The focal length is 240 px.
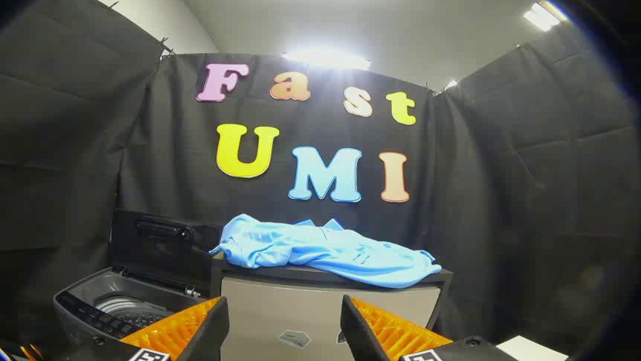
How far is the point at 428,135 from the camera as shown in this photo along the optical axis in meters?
1.352

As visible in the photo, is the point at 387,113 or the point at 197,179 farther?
the point at 387,113

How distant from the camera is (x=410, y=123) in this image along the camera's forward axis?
1.373m

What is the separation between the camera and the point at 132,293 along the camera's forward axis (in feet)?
1.596

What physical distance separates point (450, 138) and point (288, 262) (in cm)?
127.2

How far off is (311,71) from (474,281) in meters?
1.540

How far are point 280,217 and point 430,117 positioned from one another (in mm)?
1141

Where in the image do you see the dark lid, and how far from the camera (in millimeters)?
[159,247], 547 millimeters

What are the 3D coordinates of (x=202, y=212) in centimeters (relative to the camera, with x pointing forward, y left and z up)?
(105.1, 55.8, -16.6)

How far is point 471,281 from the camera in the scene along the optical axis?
861mm

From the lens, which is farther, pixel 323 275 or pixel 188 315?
pixel 323 275

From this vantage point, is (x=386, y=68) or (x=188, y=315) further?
(x=386, y=68)

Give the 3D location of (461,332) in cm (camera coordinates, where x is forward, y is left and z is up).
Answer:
(76.1, -68.8, -75.7)

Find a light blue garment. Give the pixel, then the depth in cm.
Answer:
[326,251], 34.4 cm

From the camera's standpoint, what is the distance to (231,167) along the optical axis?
1149 millimetres

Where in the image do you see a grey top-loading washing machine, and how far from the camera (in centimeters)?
(122, 307), 44.5 centimeters

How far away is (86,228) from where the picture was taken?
66.4cm

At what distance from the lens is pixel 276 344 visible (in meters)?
0.286

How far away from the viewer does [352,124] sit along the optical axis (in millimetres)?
1294

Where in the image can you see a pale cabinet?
(293, 359)

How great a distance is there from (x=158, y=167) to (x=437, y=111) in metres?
1.641
